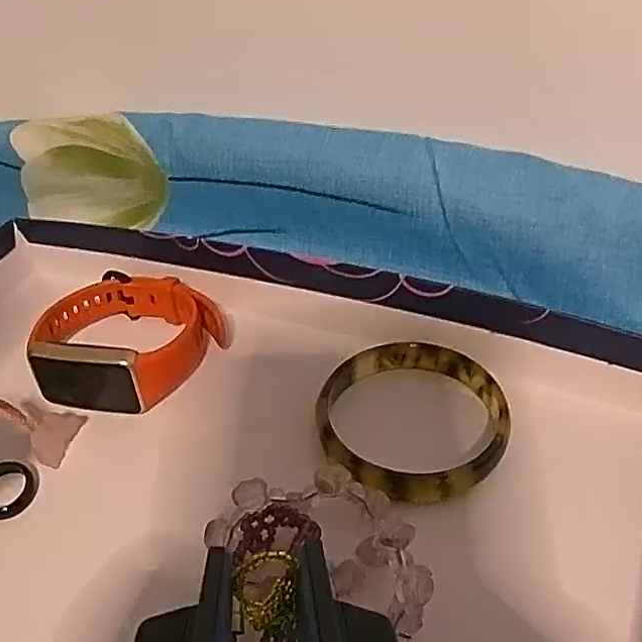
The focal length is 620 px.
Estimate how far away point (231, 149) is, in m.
0.283
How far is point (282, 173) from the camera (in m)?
0.274
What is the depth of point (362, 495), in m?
0.171
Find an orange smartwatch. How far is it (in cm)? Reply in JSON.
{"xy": [90, 377], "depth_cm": 20.1}
